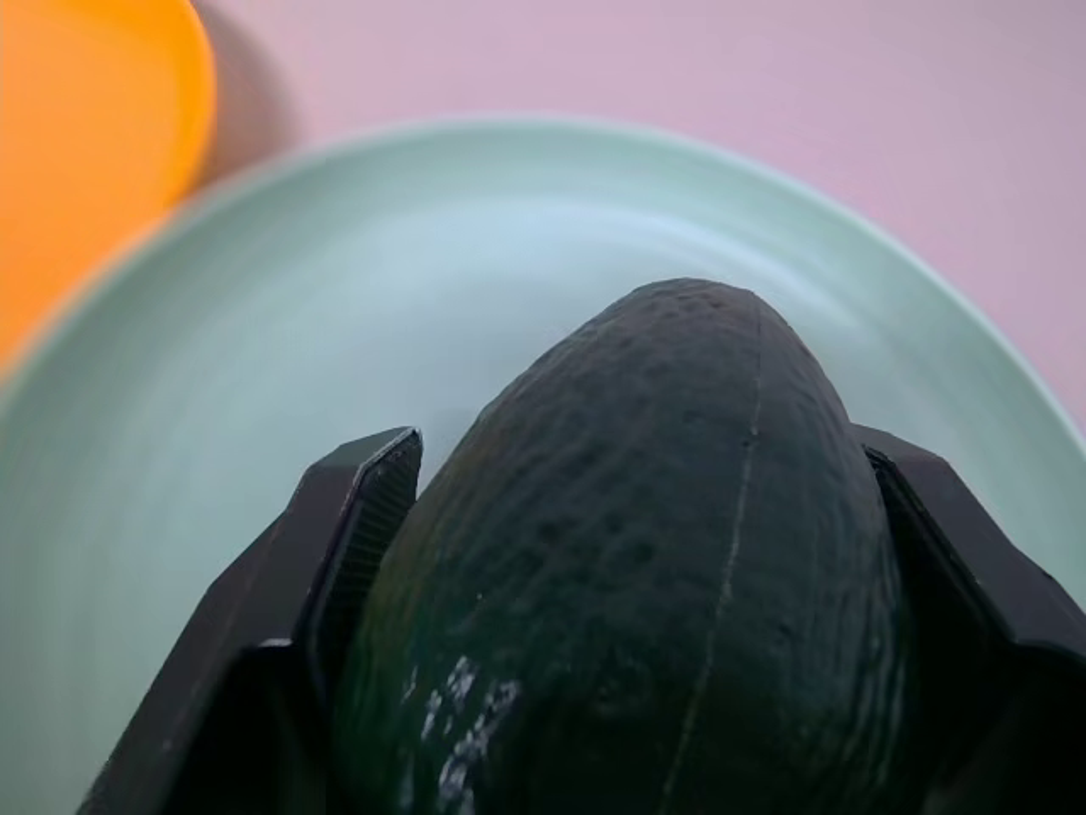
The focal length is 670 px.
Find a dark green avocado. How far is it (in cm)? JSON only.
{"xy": [638, 610], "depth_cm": 5.3}
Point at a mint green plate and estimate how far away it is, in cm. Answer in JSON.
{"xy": [370, 284], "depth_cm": 13.6}
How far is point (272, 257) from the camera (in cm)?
13.2
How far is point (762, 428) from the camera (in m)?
0.063
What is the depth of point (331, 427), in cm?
12.0
